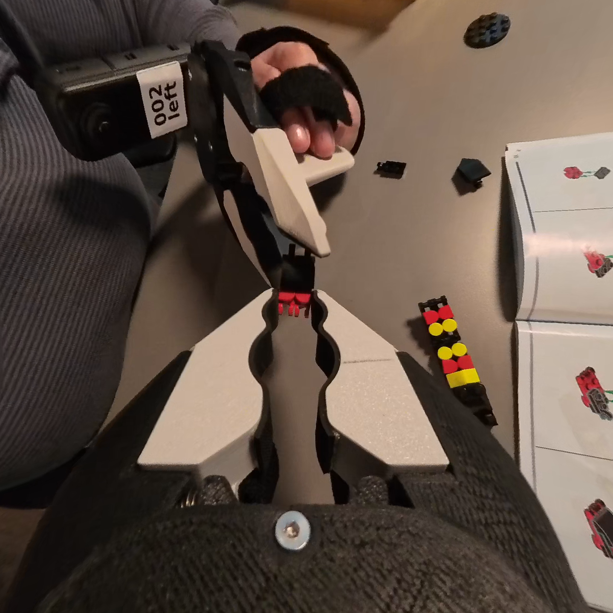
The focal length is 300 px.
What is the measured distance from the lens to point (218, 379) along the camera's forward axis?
0.275ft

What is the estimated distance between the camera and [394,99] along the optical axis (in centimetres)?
27.5

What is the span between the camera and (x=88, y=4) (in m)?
0.27

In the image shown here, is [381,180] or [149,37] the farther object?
[149,37]

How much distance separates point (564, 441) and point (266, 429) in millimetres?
173

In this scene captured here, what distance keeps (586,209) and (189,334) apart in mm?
279

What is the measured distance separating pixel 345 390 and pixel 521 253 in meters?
0.17

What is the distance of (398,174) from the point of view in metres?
0.25

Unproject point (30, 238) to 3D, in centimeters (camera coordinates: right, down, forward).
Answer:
(-18.3, -4.4, 19.6)

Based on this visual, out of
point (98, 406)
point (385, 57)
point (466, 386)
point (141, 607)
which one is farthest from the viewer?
point (385, 57)

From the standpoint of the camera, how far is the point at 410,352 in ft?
0.65

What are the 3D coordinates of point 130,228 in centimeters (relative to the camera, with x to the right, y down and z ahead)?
(-15.6, -6.7, 26.5)

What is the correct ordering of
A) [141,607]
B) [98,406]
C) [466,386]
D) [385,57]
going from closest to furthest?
[141,607] → [466,386] → [98,406] → [385,57]

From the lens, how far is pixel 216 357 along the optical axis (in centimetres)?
9.1

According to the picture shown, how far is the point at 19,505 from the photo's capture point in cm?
33.4

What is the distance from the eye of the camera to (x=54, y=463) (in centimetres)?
22.1

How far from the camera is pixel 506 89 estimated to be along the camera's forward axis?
247 mm

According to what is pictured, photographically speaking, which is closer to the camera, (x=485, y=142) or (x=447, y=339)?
(x=447, y=339)

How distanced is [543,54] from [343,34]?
0.18 m

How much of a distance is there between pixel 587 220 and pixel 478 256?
55 mm

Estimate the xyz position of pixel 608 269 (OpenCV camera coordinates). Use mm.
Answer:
(161, -19, 169)
